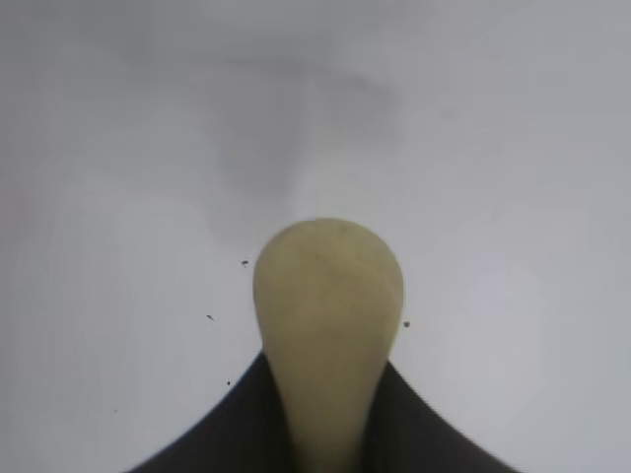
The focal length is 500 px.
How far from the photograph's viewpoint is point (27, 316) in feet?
0.756

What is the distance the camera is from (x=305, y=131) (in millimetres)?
211

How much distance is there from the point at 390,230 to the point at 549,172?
70 mm

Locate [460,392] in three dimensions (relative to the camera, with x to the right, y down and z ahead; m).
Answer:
(0.065, 0.077, 0.234)

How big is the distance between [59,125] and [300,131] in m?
0.100

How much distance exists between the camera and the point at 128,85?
0.682 ft

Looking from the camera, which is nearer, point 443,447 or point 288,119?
point 443,447

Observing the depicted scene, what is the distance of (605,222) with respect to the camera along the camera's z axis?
0.712 feet

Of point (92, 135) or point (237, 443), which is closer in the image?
point (237, 443)

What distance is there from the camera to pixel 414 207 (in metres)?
0.217

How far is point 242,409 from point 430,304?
158mm

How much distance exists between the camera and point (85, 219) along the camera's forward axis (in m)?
0.221

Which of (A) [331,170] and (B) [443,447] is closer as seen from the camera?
(B) [443,447]

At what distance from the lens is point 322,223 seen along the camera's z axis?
21.9 centimetres

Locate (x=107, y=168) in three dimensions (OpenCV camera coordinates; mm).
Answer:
(-89, -24, 216)

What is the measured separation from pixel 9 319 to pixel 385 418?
215 millimetres

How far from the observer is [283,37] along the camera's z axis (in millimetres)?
203

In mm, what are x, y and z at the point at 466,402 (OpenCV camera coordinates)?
(68, 82, 235)

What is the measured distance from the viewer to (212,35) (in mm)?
203

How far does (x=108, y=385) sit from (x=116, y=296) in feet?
0.145

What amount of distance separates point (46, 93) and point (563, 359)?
0.821 ft
